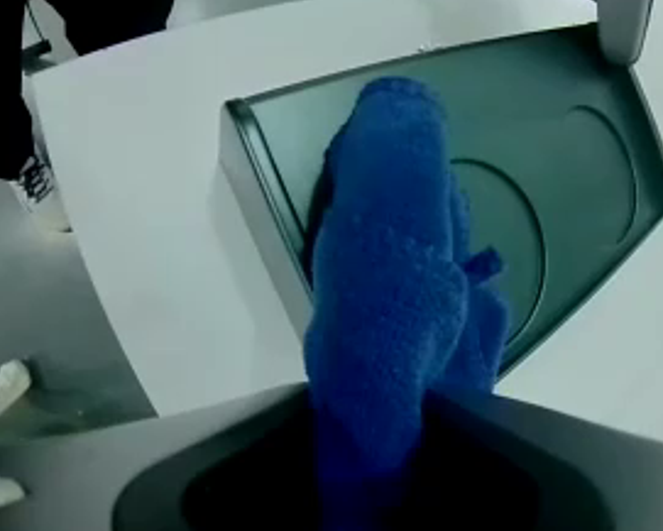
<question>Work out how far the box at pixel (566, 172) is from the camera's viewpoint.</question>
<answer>approx. 16.1 cm</answer>
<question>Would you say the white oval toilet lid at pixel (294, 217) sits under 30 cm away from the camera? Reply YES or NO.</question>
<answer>I don't see any white oval toilet lid in this image.</answer>
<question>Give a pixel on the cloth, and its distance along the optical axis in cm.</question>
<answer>(392, 287), 8.8 cm</answer>
